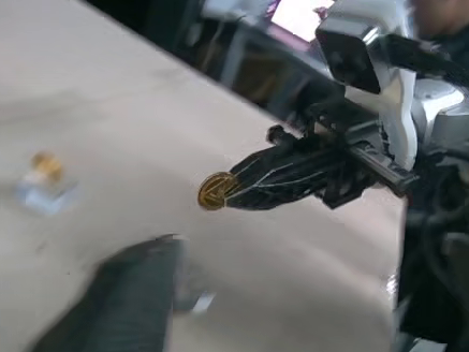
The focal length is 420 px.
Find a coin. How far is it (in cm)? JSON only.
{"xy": [214, 191], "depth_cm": 27.6}
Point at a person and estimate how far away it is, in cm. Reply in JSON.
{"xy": [468, 19], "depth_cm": 92.4}
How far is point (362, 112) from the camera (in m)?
0.275
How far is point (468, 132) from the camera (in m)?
0.314
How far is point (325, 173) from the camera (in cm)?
27.5
